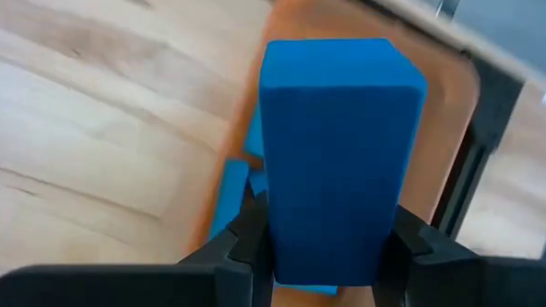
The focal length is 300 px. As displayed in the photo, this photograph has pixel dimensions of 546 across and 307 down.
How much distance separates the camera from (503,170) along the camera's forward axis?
0.26 metres

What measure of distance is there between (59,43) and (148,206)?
11.4 cm

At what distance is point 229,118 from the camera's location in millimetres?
208

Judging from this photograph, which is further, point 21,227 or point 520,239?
point 520,239

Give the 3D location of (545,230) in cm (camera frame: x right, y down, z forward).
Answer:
(25.9, 7.4, 27.7)

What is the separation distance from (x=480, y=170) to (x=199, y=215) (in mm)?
221

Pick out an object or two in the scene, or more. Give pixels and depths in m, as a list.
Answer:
- orange tray (447, 105): 0.188 m
- blue block (337, 151): 0.059 m

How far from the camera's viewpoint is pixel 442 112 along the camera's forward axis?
0.630ft

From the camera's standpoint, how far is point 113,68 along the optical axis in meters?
0.19

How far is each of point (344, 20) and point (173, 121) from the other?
123 millimetres

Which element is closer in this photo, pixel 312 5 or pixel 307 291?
pixel 312 5

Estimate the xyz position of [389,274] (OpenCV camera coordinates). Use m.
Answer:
(0.029, 0.030, 0.074)

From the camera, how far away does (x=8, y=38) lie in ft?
0.58

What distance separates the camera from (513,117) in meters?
0.26

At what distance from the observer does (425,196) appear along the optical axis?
7.14 inches

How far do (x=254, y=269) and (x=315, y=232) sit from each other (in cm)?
1.8

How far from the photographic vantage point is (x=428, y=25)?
0.766 ft

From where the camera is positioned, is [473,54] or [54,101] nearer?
[54,101]
